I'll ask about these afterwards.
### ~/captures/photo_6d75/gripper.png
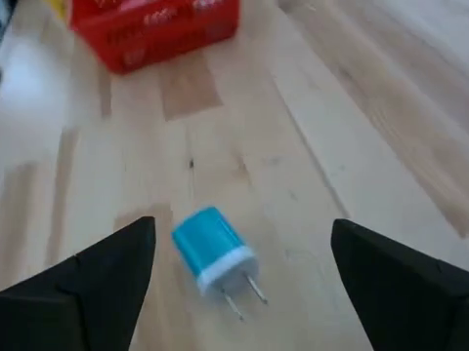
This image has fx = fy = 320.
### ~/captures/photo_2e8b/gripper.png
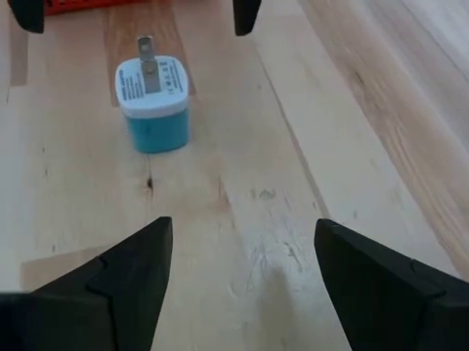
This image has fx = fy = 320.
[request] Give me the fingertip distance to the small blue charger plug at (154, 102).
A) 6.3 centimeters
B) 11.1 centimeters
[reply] A
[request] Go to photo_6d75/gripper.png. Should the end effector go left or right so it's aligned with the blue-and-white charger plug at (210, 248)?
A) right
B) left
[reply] B
